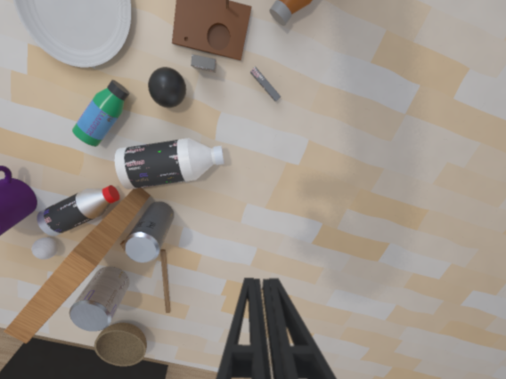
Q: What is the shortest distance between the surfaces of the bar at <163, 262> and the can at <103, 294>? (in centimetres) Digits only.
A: 7
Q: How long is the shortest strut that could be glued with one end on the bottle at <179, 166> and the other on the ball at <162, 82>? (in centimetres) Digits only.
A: 5
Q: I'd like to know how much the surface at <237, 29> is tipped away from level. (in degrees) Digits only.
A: 0
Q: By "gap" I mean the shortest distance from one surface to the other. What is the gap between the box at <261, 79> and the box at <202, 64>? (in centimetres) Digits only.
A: 5
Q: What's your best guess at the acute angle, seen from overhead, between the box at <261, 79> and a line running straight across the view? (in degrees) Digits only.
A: 47
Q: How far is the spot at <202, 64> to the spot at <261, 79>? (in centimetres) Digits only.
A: 9
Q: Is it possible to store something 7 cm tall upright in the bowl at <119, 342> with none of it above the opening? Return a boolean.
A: false
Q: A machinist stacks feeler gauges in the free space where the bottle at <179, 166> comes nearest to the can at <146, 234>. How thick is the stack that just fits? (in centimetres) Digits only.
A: 4
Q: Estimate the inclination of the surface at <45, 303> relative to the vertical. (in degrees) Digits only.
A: 90
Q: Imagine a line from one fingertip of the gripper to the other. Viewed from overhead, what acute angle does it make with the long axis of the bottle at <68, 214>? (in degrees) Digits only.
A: 25
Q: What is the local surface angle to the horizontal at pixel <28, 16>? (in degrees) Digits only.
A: 29
